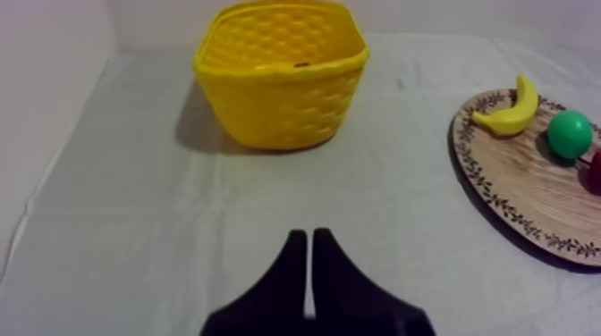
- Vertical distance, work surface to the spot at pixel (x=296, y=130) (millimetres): 35
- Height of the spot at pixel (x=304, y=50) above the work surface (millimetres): 28
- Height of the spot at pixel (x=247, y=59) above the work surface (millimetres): 24
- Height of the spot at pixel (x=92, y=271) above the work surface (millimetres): 0
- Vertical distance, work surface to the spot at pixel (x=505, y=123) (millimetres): 26
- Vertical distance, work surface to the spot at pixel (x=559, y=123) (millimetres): 50
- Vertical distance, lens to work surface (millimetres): 276
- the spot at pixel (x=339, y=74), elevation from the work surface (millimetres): 102
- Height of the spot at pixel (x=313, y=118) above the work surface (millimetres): 48
